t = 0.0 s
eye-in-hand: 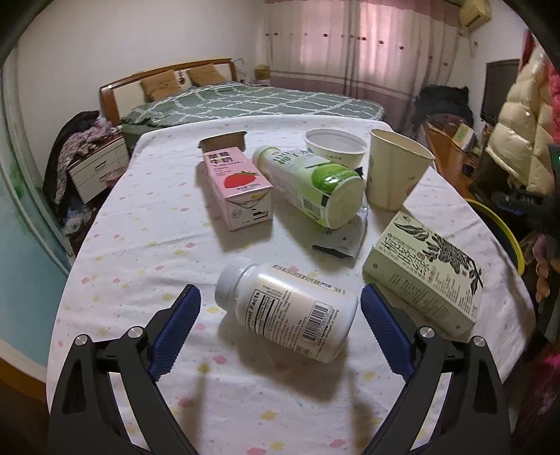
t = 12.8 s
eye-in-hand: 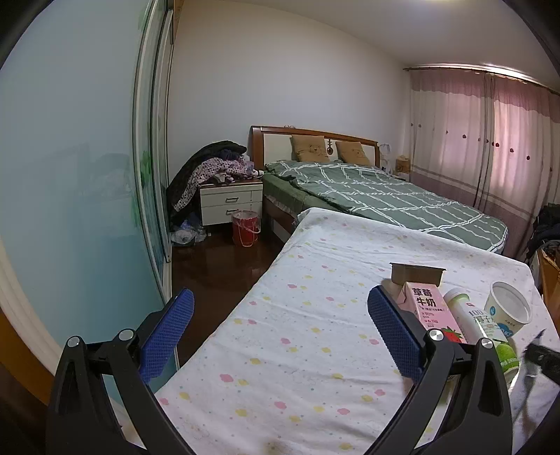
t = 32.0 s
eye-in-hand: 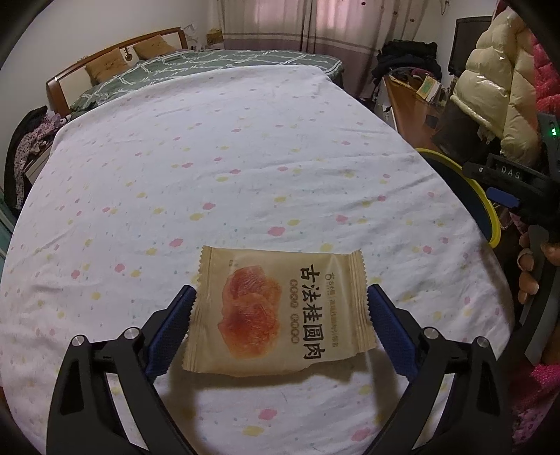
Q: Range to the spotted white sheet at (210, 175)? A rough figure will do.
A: 181 mm
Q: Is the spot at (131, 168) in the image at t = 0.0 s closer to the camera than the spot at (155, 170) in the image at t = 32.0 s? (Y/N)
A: N
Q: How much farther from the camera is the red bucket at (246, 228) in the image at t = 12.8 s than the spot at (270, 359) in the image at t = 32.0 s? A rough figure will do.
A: 1754 mm
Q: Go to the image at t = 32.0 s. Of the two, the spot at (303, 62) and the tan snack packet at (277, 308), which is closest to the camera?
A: The tan snack packet at (277, 308)
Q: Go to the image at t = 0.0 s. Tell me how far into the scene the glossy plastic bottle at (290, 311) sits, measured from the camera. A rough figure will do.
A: 111 mm
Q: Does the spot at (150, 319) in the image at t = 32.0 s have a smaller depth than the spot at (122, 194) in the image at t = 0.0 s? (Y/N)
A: Y
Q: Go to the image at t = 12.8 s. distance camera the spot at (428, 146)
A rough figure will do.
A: 2567 mm
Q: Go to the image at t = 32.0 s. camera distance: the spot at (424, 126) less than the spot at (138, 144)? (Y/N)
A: N
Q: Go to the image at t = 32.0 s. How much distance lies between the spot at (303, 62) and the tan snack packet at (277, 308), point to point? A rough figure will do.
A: 1852 mm
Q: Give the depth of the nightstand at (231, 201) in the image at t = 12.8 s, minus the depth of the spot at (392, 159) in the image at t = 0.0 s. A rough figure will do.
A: 1736 mm
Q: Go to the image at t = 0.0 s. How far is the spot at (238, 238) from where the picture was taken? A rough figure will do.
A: 209 mm
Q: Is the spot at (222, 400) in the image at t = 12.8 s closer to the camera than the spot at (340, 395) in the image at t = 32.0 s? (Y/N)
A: N
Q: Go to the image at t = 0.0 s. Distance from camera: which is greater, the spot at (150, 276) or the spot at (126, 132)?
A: The spot at (126, 132)
